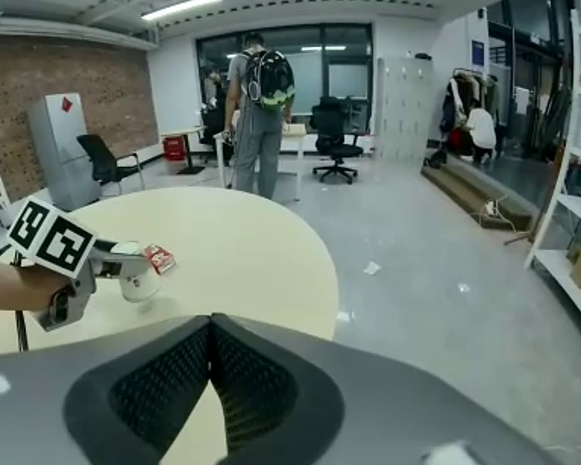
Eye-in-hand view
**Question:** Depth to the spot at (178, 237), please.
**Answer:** 571mm

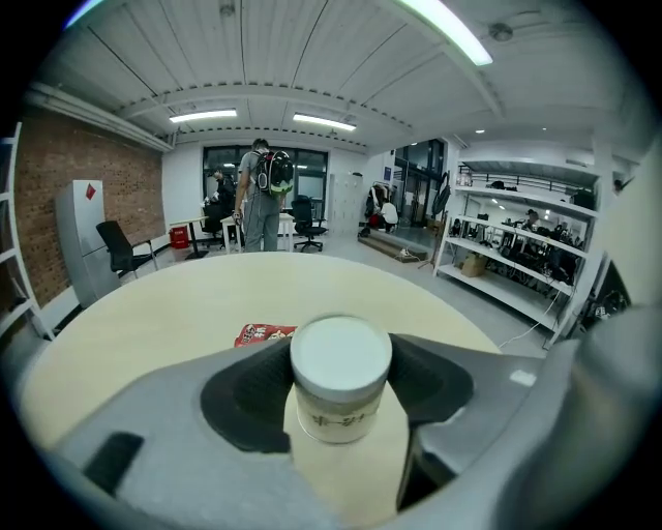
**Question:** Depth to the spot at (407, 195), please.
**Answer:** 5511mm

